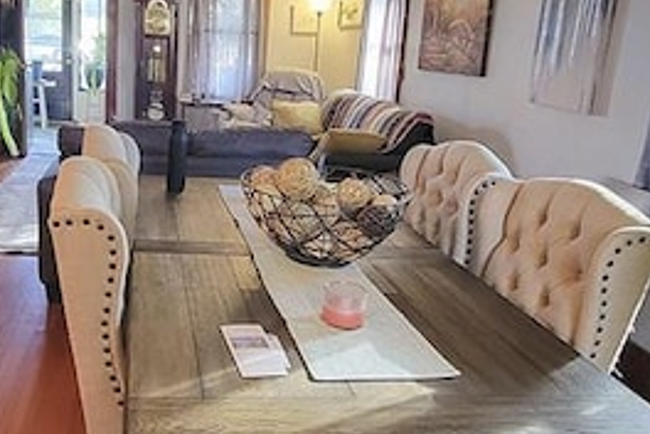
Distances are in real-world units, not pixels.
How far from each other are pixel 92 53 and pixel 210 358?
27.9 ft

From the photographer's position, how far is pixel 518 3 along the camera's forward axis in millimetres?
4076

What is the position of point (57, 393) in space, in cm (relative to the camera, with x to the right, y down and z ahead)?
(-102, 66, 244)

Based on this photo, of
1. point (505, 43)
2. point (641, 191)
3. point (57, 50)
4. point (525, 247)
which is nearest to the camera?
point (525, 247)

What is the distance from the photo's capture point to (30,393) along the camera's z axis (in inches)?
95.4

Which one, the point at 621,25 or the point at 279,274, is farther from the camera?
the point at 621,25

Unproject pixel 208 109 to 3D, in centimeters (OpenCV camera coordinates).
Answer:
(-121, -108, 661)

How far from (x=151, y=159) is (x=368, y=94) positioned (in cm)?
312

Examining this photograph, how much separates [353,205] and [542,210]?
1.81ft

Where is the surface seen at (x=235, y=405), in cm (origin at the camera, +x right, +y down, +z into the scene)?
(-16, 32, 117)

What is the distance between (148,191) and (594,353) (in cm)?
167

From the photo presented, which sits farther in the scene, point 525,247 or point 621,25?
point 621,25

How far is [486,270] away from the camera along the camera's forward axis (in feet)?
7.05

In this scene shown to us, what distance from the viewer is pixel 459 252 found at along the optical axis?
227cm

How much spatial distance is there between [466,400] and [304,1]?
6.83 m

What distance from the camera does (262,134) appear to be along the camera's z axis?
3759 mm

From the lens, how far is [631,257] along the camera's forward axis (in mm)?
1686

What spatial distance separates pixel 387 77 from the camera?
605 cm

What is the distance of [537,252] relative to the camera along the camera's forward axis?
76.7 inches

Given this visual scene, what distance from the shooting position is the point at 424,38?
17.3 ft

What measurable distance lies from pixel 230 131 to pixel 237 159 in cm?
17

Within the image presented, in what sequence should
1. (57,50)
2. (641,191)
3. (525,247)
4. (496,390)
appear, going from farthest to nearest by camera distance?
1. (57,50)
2. (641,191)
3. (525,247)
4. (496,390)

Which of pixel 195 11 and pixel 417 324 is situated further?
pixel 195 11
